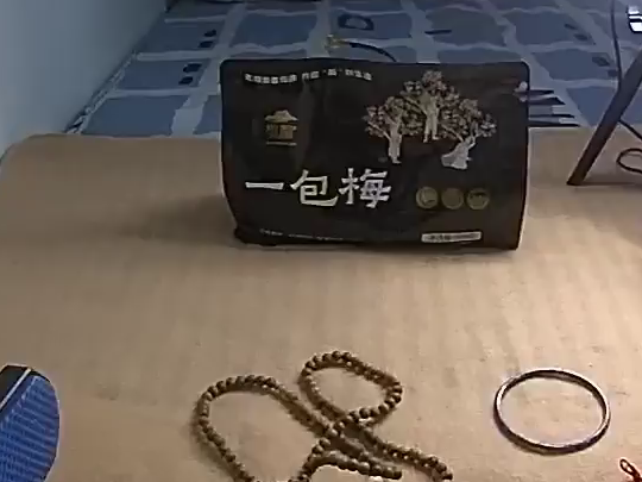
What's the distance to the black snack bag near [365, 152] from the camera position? Around 561 millimetres.
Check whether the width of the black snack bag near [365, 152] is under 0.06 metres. no
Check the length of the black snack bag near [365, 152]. Looks like 235 millimetres.
